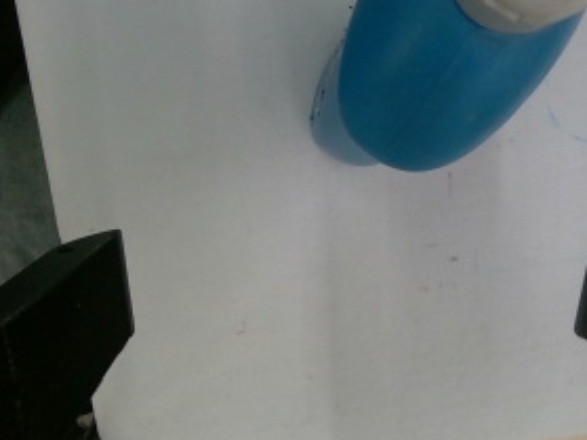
the spot at pixel [346, 413] range from camera: 294 mm
range to the bottle at pixel [453, 62]: 100 mm
farther one between the spot at pixel [51, 274] and the spot at pixel [266, 358]: the spot at pixel [266, 358]
distance from the spot at pixel [432, 417] to the bottle at pixel [453, 62]: 261 mm
the spot at pixel [495, 380] depth value: 292 mm
the spot at pixel [160, 394] distance to camera: 291 mm
